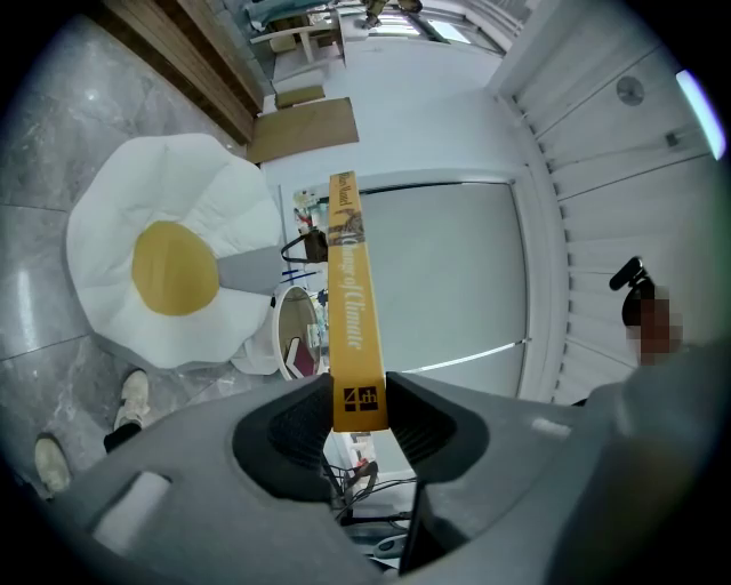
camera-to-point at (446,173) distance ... 33 inches
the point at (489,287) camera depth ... 35 inches
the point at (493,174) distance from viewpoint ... 32 inches
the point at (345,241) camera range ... 5 inches
